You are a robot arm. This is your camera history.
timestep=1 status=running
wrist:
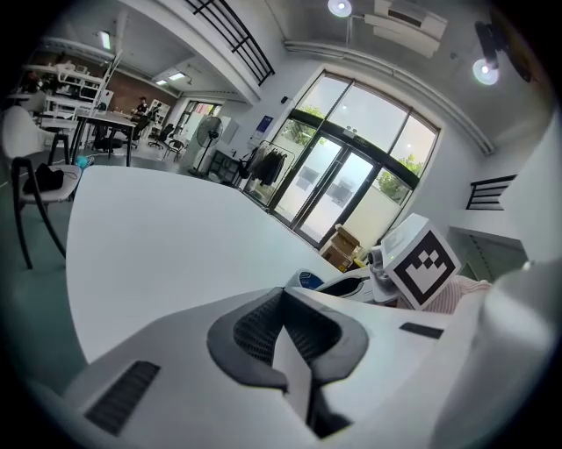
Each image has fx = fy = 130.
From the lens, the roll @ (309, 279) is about 0.9 ft away.
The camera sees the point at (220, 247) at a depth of 0.8 ft.
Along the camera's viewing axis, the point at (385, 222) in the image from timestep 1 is 8.2 ft out.
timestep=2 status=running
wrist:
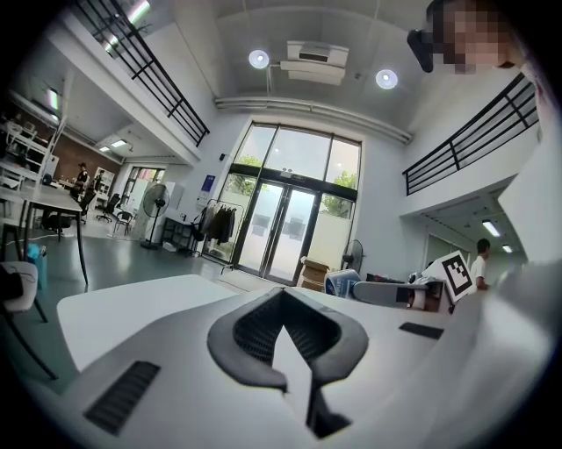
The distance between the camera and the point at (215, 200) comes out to 10.4 ft.
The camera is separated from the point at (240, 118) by 11.4 ft.
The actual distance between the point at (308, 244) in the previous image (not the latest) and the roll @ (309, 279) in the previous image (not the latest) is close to 9.6 ft.
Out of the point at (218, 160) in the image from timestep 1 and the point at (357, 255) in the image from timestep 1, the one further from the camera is the point at (218, 160) in the image from timestep 1.
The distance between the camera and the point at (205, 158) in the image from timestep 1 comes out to 9.7 ft.
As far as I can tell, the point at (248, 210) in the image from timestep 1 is 1.7 ft from the camera.
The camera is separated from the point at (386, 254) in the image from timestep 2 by 8.5 ft.
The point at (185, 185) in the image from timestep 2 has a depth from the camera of 10.7 ft.
